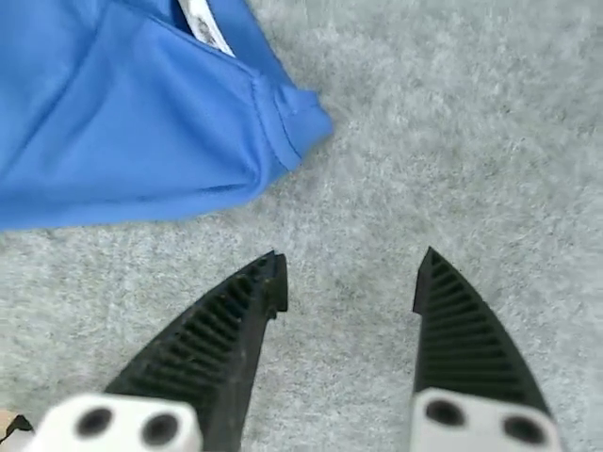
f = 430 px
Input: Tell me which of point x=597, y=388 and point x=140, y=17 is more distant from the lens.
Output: point x=597, y=388
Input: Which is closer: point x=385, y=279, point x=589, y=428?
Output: point x=385, y=279
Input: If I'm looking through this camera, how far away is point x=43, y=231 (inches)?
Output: 8.4
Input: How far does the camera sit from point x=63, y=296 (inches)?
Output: 9.0
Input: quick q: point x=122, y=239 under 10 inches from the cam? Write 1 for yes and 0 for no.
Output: 1
